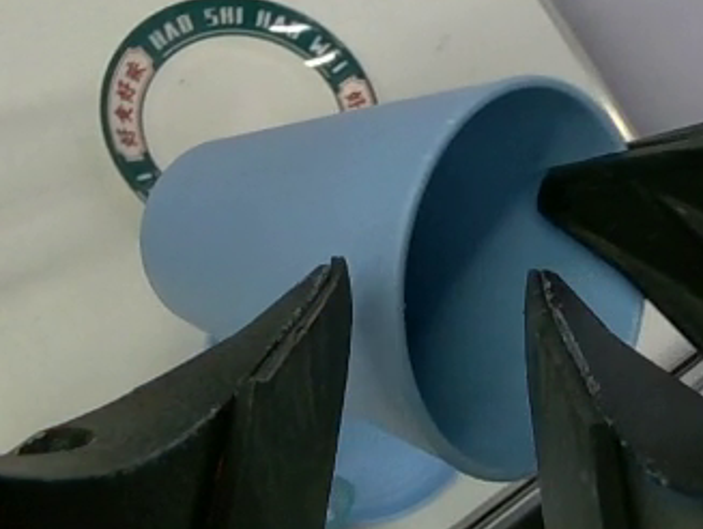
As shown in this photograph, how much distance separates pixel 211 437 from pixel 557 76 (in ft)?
2.351

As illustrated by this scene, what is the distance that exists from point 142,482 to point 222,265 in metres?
0.149

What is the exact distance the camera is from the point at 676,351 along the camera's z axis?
691mm

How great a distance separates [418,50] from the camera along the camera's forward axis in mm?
708

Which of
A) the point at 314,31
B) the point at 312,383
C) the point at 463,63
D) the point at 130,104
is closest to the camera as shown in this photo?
the point at 312,383

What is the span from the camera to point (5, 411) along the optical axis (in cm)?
54.6

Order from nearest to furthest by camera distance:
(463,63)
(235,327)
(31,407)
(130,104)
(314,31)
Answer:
(235,327) < (31,407) < (130,104) < (314,31) < (463,63)

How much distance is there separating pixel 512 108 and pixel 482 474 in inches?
3.26

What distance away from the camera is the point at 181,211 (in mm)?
237

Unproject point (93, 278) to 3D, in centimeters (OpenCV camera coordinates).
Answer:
(-16.6, 0.7, 58.2)

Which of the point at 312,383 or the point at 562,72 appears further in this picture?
the point at 562,72

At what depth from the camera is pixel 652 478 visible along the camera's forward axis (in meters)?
0.062

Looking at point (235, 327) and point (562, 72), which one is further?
point (562, 72)

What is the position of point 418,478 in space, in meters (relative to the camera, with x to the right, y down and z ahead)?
(0.047, 0.145, 0.587)

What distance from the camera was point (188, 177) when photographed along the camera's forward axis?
0.246 meters

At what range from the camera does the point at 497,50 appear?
73.3 cm

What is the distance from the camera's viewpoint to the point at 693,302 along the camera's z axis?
0.189 meters

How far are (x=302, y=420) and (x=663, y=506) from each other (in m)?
0.072

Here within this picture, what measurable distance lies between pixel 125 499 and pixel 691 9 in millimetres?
728

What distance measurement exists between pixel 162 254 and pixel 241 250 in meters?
0.051

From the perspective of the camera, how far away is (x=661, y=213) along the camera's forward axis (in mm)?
188

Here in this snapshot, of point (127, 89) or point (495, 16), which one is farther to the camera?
point (495, 16)

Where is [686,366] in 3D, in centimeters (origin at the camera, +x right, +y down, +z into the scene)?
(28.2, 8.7, 68.8)
